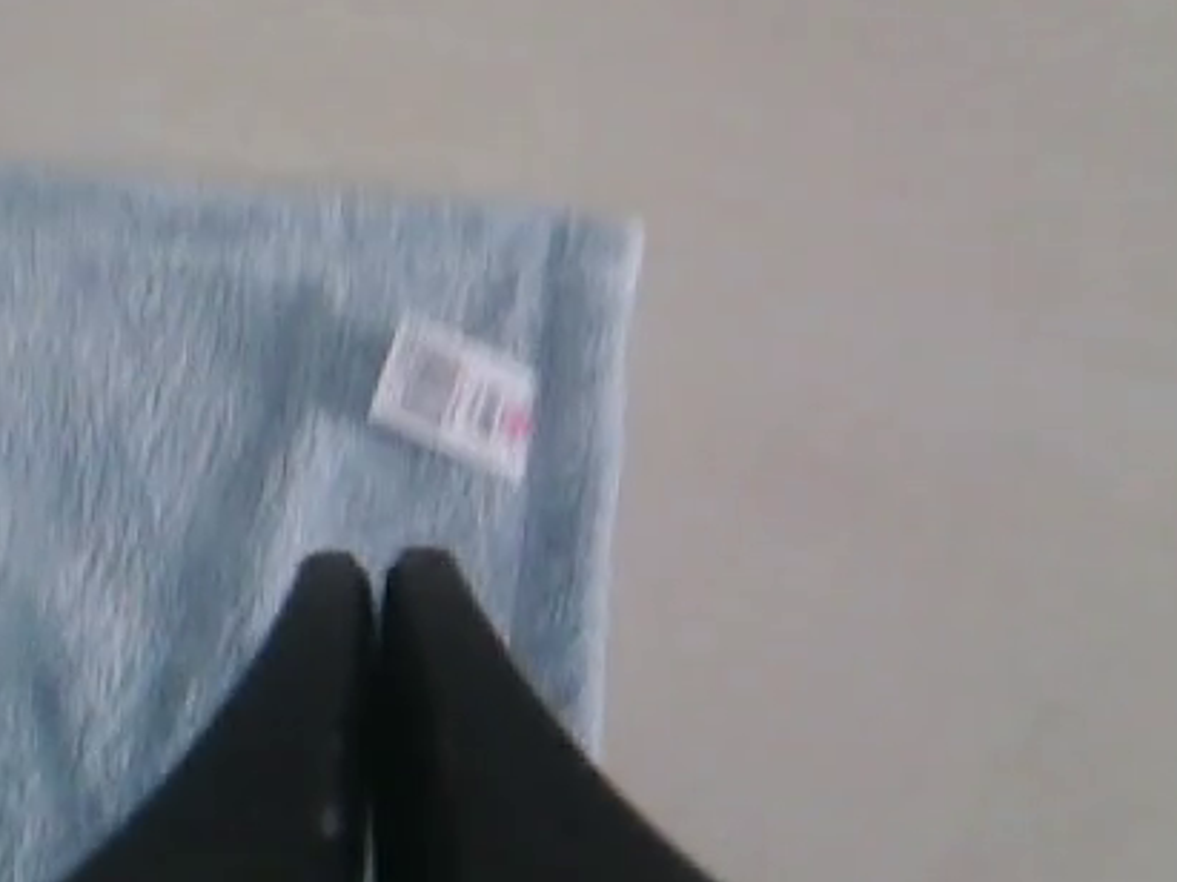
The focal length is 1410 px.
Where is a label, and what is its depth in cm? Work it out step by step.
Pixel: (456, 393)
Opposite edges: (386, 366), (531, 426)
Apparent size = √((531 − 386)² + (426 − 366)²) = 157 px
Actual size ≈ 4.2 cm
Distance from the camera = focal length × actual size ÷ apparent size = 1410 × 4.2 ÷ 157 = 37.7 cm
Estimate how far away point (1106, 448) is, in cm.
38.3
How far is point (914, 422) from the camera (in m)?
0.38
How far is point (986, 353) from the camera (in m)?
0.39
